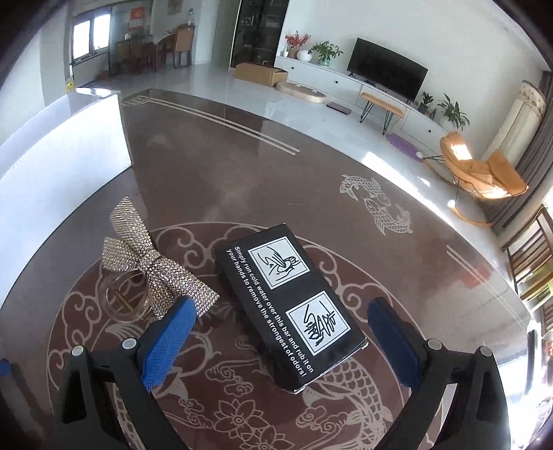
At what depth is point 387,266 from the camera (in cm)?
18.7

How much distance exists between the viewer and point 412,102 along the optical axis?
1.72m

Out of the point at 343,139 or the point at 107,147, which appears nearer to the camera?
the point at 107,147

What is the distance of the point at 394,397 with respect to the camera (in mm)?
112

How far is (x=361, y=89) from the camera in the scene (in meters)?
1.84

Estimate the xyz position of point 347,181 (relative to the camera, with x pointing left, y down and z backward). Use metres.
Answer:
(-0.086, -0.071, -0.255)

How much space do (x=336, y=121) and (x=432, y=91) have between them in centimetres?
128.4

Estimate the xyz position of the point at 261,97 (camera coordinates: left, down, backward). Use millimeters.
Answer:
(193, -1452, -1864)

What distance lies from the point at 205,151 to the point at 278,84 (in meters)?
2.51

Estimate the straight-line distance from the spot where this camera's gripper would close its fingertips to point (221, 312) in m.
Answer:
0.04

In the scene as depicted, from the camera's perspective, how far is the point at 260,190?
0.21 metres

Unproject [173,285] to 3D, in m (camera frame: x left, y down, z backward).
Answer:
(0.064, 0.028, -0.114)

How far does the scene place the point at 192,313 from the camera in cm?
9.9

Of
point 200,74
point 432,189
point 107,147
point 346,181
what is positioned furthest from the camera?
point 200,74

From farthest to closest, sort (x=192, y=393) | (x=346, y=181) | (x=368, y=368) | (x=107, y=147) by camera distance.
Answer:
(x=346, y=181) → (x=107, y=147) → (x=368, y=368) → (x=192, y=393)

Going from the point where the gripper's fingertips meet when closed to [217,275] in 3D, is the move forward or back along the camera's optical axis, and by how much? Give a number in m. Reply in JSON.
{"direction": "forward", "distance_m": 0.022}

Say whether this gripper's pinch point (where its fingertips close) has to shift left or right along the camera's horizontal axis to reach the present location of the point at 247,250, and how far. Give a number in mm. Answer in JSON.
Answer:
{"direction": "left", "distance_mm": 21}

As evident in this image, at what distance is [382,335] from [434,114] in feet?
8.91

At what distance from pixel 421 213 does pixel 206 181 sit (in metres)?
0.28

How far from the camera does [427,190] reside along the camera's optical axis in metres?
1.33

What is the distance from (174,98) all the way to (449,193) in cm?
206.9

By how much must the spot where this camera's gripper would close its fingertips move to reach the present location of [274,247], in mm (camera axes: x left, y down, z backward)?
(4, -30, -6)

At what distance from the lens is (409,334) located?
0.07 meters

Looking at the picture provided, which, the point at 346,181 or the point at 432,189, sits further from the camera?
the point at 432,189

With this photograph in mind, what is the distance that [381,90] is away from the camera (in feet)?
5.81

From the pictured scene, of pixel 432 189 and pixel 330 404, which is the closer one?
pixel 330 404

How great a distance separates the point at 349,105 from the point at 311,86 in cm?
52.9
